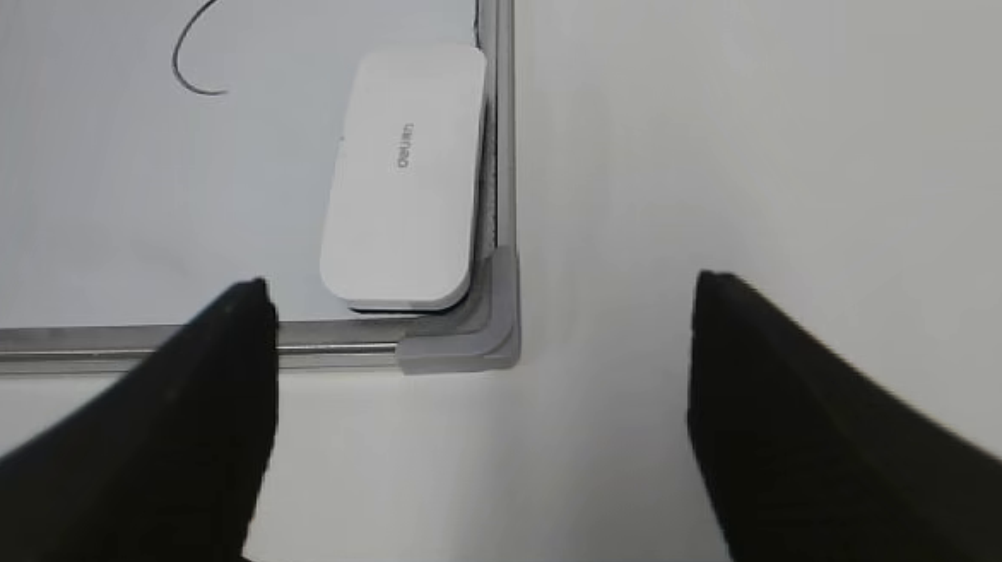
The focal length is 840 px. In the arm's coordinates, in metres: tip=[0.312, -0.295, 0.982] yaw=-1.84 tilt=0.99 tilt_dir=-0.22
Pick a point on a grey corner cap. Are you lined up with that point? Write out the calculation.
Grey corner cap: pixel (477, 323)
Going straight down, the gripper lands at: (518, 547)
Error right in the picture ≈ -0.013 m
Error up in the picture ≈ 0.081 m
Picture right, in the arm's axes = (cos(yaw), sin(yaw)) = (cos(-1.84), sin(-1.84)) = (-0.266, -0.964)
Picture up, in the arm's axes = (-sin(yaw), cos(yaw)) = (0.964, -0.266)
Move = error right · picture right + error up · picture up = -0.013 · (-0.266, -0.964) + 0.081 · (0.964, -0.266) = (0.082, -0.009) m
Target = tip + move = (0.312, -0.295) + (0.082, -0.009) = (0.394, -0.304) m
Length of the move = √(0.082² + (-0.009)²) = 0.082 m
Lined up (within 0.02 m)? 0.082 ≥ 0.02, so no
